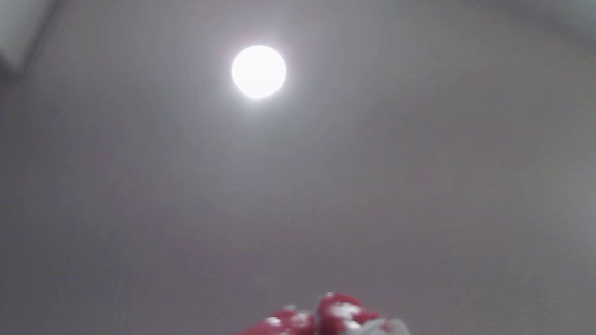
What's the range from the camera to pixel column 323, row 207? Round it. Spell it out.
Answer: forty-two centimetres
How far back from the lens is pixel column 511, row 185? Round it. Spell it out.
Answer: forty-five centimetres
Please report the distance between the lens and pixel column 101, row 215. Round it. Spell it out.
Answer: forty centimetres
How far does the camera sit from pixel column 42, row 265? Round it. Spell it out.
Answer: thirty-nine centimetres
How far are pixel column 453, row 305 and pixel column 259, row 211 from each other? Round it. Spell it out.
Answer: fifteen centimetres
